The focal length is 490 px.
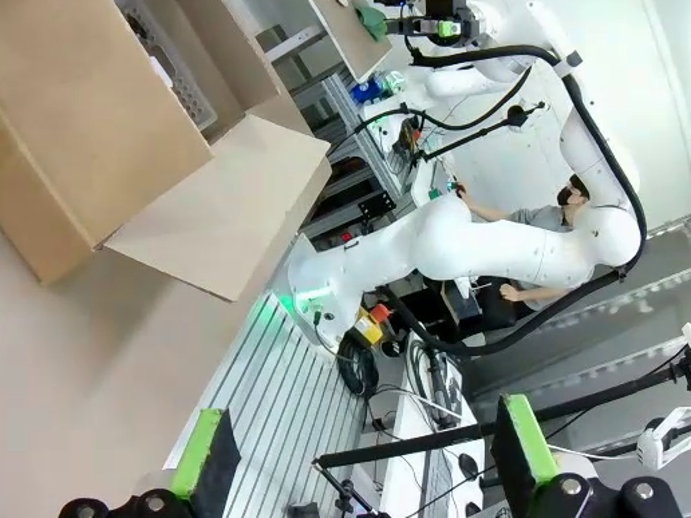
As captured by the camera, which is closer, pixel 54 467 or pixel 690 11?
pixel 54 467

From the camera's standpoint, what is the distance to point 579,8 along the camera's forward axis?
2.745 meters

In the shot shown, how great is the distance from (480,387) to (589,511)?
11.406 ft

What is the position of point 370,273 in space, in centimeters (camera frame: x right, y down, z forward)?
(5.0, 2.9, 96.7)

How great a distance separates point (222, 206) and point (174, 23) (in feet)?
1.078

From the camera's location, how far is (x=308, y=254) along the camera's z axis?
1096 millimetres

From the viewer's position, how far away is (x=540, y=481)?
9.9 cm

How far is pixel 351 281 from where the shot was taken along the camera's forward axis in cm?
98.2

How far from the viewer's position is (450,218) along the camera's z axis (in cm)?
87.9

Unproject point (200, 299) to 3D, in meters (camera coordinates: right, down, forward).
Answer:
(-0.182, 0.050, 0.591)

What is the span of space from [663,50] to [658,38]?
95 mm

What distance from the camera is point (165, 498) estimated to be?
0.096 m

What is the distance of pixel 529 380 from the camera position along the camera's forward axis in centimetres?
313.3

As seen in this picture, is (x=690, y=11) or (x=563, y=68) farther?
(x=690, y=11)

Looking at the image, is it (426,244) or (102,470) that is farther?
(426,244)

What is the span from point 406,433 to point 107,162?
3.029ft

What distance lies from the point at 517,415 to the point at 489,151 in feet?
11.564

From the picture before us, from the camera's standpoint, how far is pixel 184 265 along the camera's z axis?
1.218 feet

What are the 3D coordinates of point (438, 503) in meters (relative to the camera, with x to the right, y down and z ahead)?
(0.232, 0.599, 1.075)

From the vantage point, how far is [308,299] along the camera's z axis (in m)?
1.009

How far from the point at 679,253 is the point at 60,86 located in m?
4.125

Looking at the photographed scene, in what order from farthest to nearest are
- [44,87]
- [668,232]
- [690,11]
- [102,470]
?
1. [668,232]
2. [690,11]
3. [102,470]
4. [44,87]

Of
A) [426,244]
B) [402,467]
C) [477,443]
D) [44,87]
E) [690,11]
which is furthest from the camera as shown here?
[690,11]
